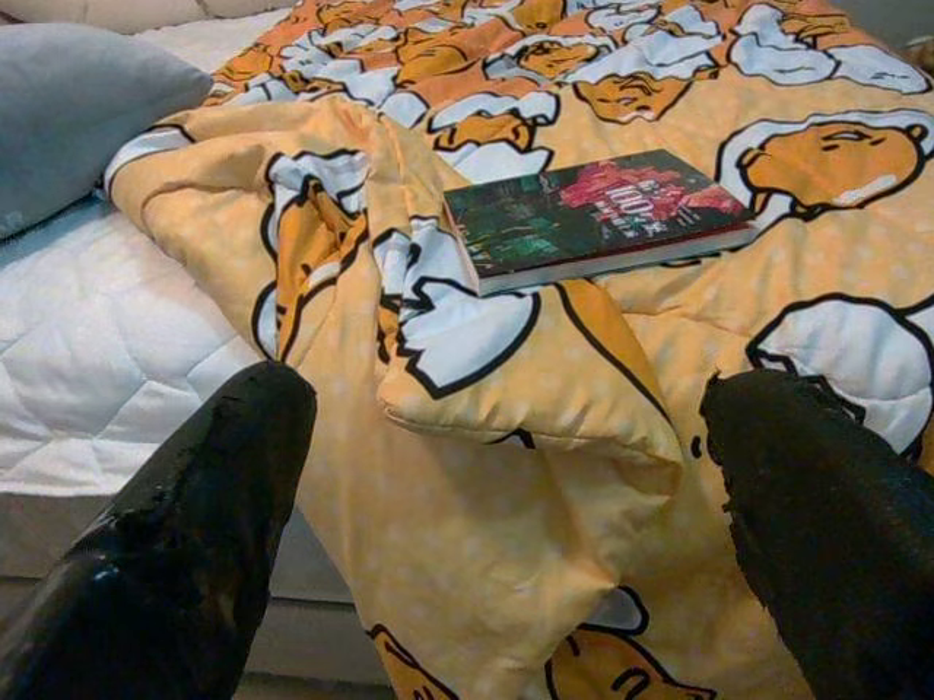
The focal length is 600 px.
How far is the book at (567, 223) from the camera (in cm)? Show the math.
Real span ≈ 19.0 cm
Endpoints: (466, 242), (729, 193)
Span in the image = √((729 - 466)² + (242 - 193)²) = 268 px
Depth = focal length · real span / span in the image = 600 · 19.0 / 268 = 42.5 cm
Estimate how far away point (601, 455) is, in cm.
32.7
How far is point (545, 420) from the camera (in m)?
0.31
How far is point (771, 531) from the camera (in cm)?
8.2
